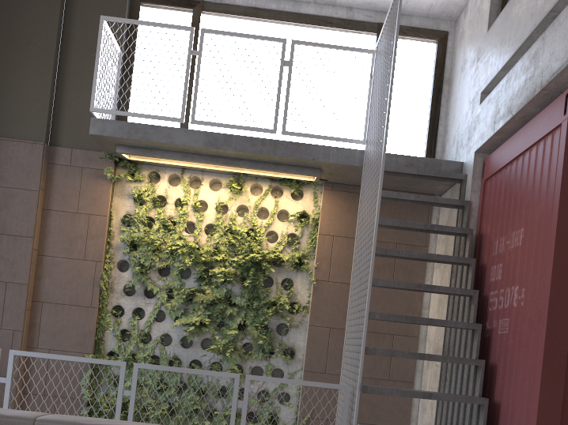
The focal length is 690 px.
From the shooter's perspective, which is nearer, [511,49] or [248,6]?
[511,49]

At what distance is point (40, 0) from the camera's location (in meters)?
7.99

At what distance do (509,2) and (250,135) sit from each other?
10.1 feet

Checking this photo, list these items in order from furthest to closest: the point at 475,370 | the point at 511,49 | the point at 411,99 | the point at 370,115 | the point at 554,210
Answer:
the point at 411,99
the point at 370,115
the point at 511,49
the point at 475,370
the point at 554,210

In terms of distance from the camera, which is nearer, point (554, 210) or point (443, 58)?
point (554, 210)

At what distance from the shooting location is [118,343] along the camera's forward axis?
24.8 ft

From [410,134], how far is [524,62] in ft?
8.49

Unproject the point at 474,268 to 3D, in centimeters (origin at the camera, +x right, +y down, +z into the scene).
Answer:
(166, 49, 604)

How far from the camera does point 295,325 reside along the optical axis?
7.64m

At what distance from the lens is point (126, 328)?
760cm

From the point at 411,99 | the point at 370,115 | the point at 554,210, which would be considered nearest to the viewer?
the point at 554,210

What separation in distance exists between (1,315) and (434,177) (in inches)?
186

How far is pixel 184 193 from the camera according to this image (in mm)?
7890

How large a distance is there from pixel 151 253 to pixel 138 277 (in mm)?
305

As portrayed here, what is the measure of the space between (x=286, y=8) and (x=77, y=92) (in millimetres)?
2501

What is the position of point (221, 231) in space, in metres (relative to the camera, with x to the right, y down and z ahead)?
(-0.69, 0.22, 7.76)

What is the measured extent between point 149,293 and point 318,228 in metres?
2.05

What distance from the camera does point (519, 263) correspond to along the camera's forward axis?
526 cm

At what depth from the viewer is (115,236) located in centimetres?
778

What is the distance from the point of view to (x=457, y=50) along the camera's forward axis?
316 inches

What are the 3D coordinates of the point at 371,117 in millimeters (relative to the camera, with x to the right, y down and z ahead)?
(822, -875, 6738)

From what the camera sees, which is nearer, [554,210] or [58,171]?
[554,210]

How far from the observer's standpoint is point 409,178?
7.18 meters
